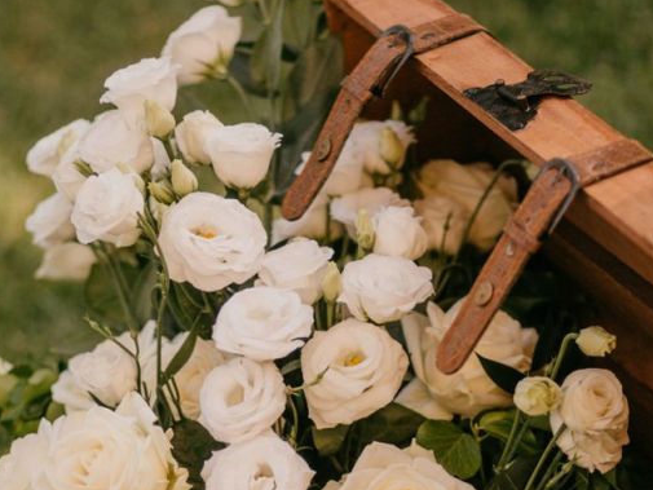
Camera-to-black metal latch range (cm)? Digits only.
111
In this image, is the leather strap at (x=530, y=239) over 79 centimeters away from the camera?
Yes.
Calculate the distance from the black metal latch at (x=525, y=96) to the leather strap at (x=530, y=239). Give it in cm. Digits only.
10
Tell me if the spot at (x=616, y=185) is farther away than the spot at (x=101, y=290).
No.
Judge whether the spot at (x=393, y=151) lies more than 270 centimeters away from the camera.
No.
